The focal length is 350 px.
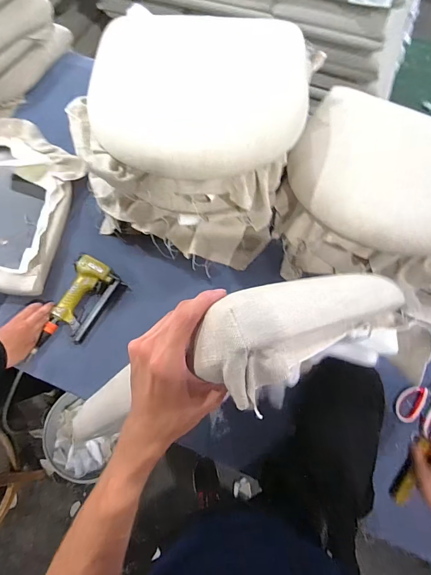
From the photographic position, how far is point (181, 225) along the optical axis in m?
0.808

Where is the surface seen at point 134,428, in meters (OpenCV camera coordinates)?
(-0.073, 0.127, 0.314)

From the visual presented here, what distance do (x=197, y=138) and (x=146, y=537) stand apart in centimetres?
68.0

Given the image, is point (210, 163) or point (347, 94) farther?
point (347, 94)

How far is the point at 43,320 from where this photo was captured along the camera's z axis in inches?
32.20

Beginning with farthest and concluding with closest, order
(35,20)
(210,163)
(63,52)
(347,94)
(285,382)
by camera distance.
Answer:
(63,52)
(35,20)
(347,94)
(285,382)
(210,163)

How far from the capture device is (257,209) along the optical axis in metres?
0.793

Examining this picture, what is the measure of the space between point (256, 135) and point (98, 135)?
1.033 ft

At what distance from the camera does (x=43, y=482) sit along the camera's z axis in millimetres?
1430

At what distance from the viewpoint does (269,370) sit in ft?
0.990

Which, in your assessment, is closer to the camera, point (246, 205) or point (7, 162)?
point (246, 205)

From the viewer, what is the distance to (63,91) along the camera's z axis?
1.193m

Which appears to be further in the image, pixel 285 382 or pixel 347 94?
pixel 347 94

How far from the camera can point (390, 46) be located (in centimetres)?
176.1

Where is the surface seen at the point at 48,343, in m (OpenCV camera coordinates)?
(-0.395, 0.132, 0.816)

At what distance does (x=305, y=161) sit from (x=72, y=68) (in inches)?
37.78

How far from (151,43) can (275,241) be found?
53.7 centimetres

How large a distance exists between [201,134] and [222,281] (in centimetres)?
37.4

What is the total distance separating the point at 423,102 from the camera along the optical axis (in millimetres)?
2333

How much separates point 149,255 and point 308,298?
0.664 meters

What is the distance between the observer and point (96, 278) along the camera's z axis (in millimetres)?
860

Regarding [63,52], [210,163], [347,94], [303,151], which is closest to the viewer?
[210,163]

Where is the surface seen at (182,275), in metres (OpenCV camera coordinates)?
(-0.087, -0.030, 0.899)
